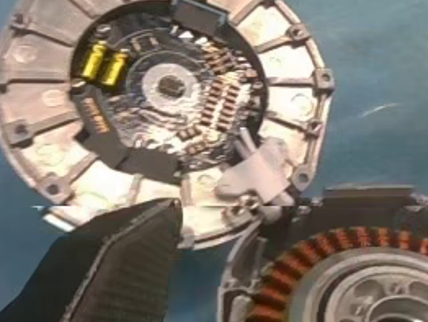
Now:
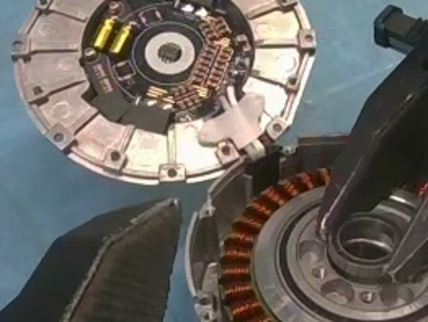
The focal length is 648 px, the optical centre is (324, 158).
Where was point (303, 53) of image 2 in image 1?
[319, 94]
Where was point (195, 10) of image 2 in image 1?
[195, 39]
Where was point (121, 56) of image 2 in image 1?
[115, 89]
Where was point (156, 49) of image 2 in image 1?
[154, 83]
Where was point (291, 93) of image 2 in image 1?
[312, 139]
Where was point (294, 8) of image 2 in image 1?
[306, 44]
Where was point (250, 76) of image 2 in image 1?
[265, 117]
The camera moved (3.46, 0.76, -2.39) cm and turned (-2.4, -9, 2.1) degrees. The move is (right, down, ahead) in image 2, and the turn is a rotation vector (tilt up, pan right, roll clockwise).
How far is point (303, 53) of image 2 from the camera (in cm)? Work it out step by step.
Match in image 1: (319, 94)
Lens distortion: small
Without the rotation = (319, 94) rotated by (2.4, 9, -2.1) degrees = (419, 64)
Shift in x = 419 − 303 = 116 px
Pixels from centre = 419 − 324 = 95 px
Depth = (focal length × move right − pixels from centre × move ahead) ÷ shift = (648 × 3.46 − 95 × (-2.39)) ÷ 116 = (2242.08 − (-227.05)) ÷ 116 = 2469.13 ÷ 116 = 21.3 cm
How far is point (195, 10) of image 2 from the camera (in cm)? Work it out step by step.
Match in image 1: (195, 39)
Lens distortion: small
Without the rotation = (195, 39) rotated by (2.4, 9, -2.1) degrees = (293, 16)
Shift in x = 293 − 195 = 98 px
Pixels from centre = 293 − 324 = -31 px
Depth = (focal length × move right − pixels from centre × move ahead) ÷ shift = (648 × 3.46 − (-31) × (-2.39)) ÷ 98 = (2242.08 − 74.09) ÷ 98 = 2167.99 ÷ 98 = 22.1 cm
